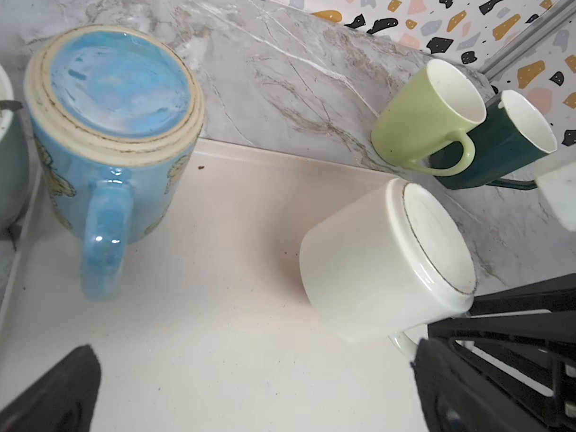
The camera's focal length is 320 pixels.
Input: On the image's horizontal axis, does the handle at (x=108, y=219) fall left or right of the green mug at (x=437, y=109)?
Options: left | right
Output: left
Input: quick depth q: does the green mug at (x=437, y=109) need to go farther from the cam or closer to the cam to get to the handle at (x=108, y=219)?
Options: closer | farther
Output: closer
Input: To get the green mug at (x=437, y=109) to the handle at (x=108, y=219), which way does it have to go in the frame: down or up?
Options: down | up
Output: down
